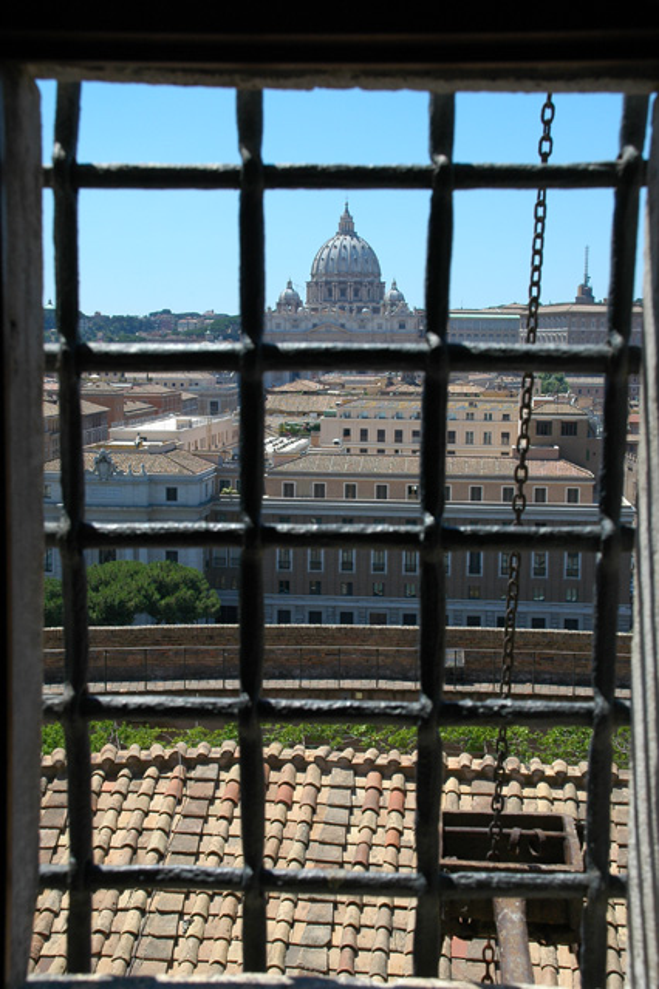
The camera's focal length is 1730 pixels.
Query: What's the overall length of the horizontal metal bar at x=347, y=359?
[A] 0.49 m
[B] 0.73 m
[C] 0.22 m
[D] 0.33 m
Result: B
Query: Any idea how wide the horizontal metal bar at x=347, y=359 is?
[A] 0.11 m
[B] 0.06 m
[C] 0.03 m
[D] 0.01 m
Result: C
Query: depth from camera for the vertical metal bar at x=71, y=541
[A] 2.14 m
[B] 7.82 m
[C] 4.09 m
[D] 14.95 m
Result: A
Query: Between the horizontal metal bar at x=347, y=359 and the vertical metal bar at x=71, y=541, what's the distance?
[A] 0.22 m
[B] 0.41 m
[C] 0.77 m
Result: B
